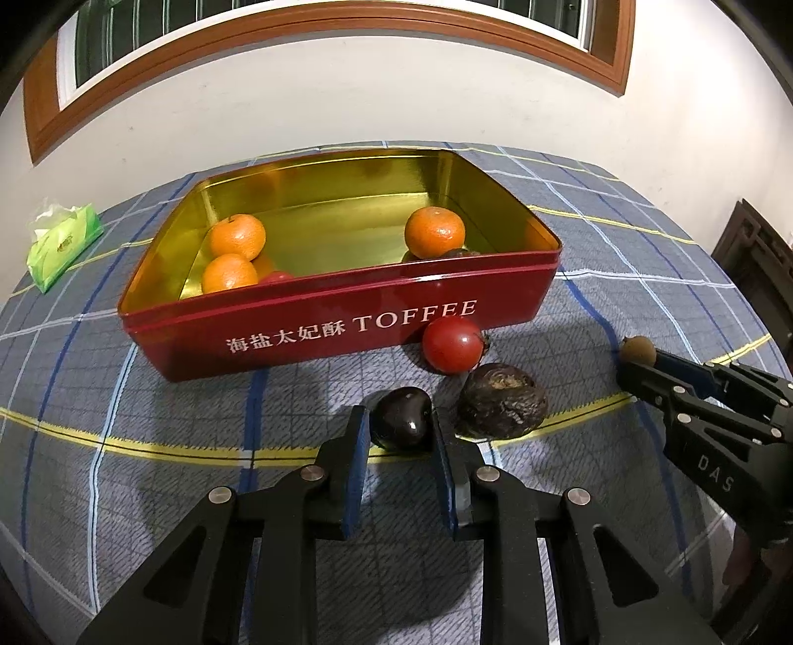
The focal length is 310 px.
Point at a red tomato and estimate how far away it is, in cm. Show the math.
Location: (452, 343)
Edge pixels: (423, 351), (482, 337)
Apparent span = sqrt((482 - 423)^2 + (351 - 337)^2) = 61 px
Real span: about 2.8 cm
Depth = focal length * real span / apparent span = 310 * 2.8 / 61 = 14.2 cm
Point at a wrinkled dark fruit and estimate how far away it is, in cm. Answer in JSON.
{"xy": [502, 404], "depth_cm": 11.1}
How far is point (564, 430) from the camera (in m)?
0.129
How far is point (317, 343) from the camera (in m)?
0.142
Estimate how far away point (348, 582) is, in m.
0.085
